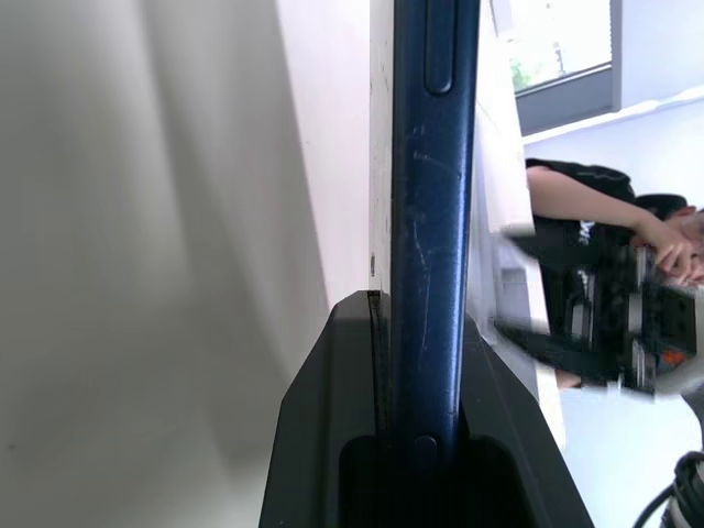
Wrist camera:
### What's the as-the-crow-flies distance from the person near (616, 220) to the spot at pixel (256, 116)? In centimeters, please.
99.6 centimeters

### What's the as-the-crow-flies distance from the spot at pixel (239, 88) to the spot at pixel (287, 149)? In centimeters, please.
2.4 centimeters

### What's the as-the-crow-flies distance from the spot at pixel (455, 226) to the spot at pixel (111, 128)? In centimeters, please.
7.1 centimeters

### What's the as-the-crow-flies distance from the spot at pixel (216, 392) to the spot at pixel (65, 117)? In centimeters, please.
6.3 centimeters

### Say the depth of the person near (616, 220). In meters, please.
0.924 meters

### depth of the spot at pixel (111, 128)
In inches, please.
3.4 inches

